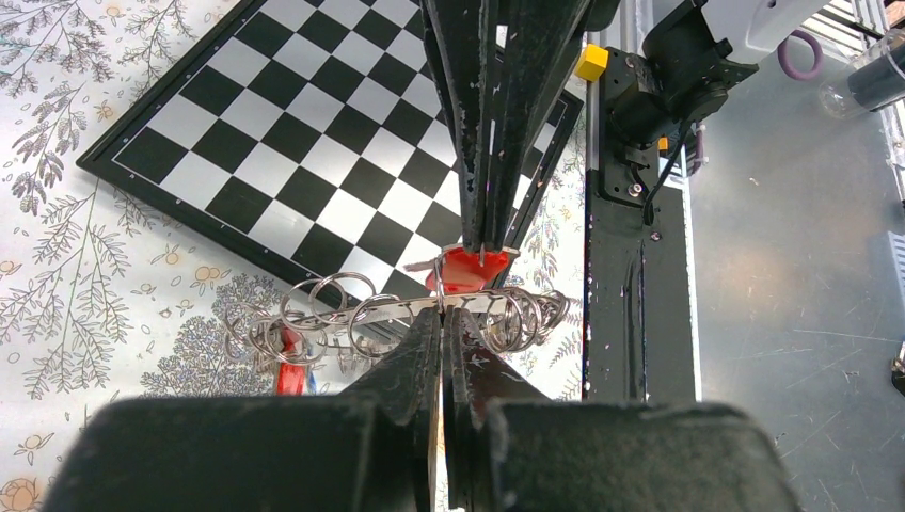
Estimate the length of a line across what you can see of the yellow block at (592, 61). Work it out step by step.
Actual size ≈ 3.8 cm
Opposite edges: (584, 79), (600, 47)
Apparent size = sqrt((600 - 584)^2 + (79 - 47)^2) = 36 px
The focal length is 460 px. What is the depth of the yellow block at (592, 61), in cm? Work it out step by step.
Depth = focal length * actual size / apparent size = 460 * 3.8 / 36 = 48.6 cm
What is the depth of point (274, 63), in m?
0.387
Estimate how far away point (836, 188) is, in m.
0.608
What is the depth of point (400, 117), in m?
0.409
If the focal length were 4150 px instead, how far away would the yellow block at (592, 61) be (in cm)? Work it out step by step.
Depth = focal length * actual size / apparent size = 4150 * 3.8 / 36 = 438.1 cm
